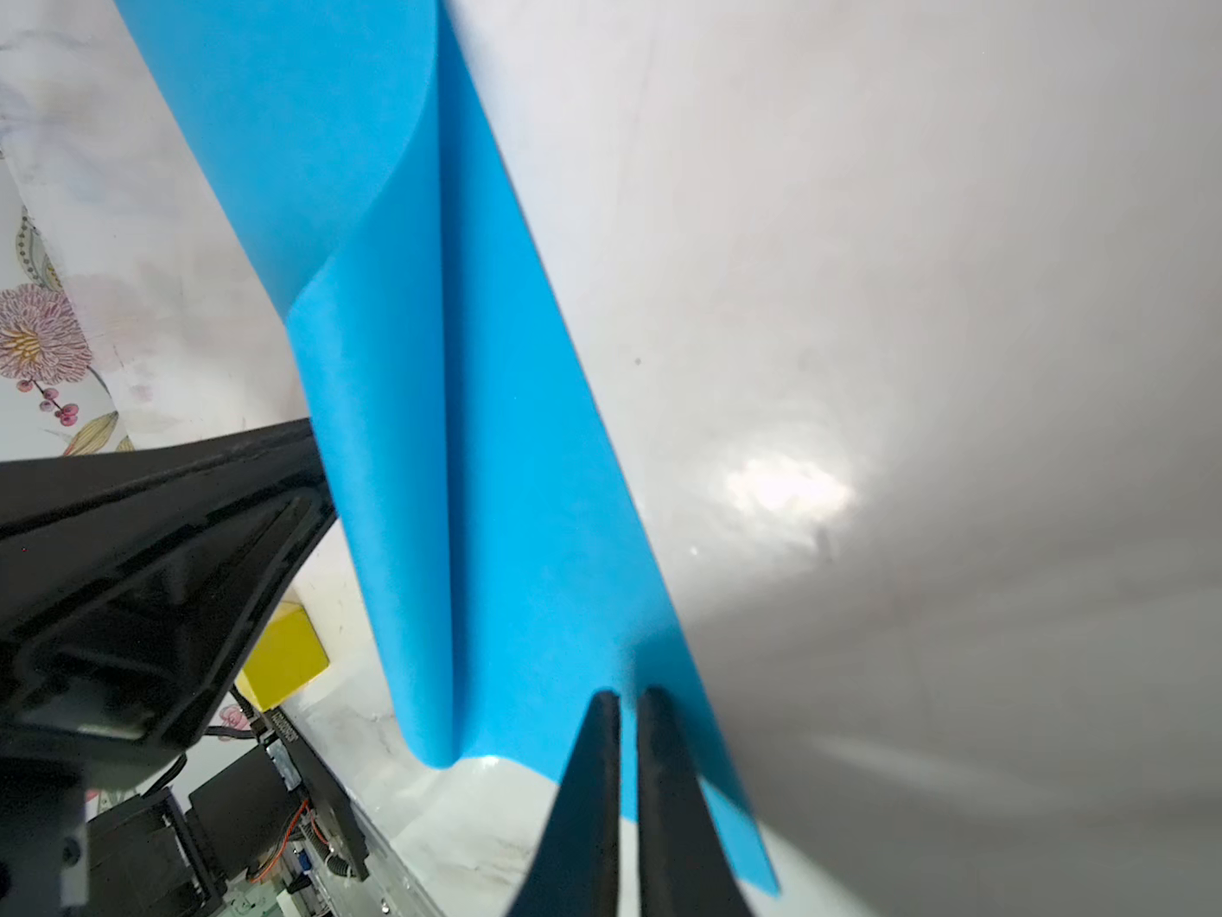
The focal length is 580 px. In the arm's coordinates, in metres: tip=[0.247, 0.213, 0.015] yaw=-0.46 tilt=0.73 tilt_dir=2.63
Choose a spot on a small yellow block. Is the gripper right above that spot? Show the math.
Small yellow block: pixel (283, 652)
Spot straight below the gripper: (637, 701)
Gap right in the picture ≈ -0.188 m
Gap up in the picture ≈ -0.116 m, after correcting for the viewing angle (in raw pixels, the point is above the landing spot)
Picture right, in the arm's axes = (cos(yaw), sin(yaw)) = (cos(-0.46), sin(-0.46)) = (0.896, -0.444)
Picture up, in the arm's axes = (-sin(yaw), cos(yaw)) = (0.444, 0.896)
Move = gap right * picture right + gap up * picture up = -0.188 * (0.896, -0.444) + (-0.116) * (0.444, 0.896) = (-0.220, -0.020) m
Goal = tip + move = (0.247, 0.213) + (-0.220, -0.020) = (0.027, 0.193) m
Length of the move = sqrt((-0.220)^2 + (-0.020)^2) = 0.221 m
Lined up (within 0.02 m)? 0.221 >= 0.02, so no
